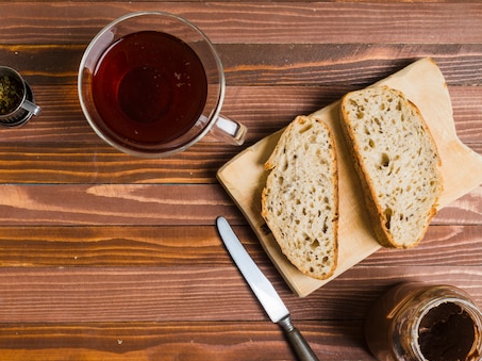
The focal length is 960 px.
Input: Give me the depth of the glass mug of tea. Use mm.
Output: 839 mm
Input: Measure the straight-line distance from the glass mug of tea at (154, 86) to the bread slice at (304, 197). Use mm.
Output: 169 mm
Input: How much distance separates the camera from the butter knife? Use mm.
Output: 883 mm
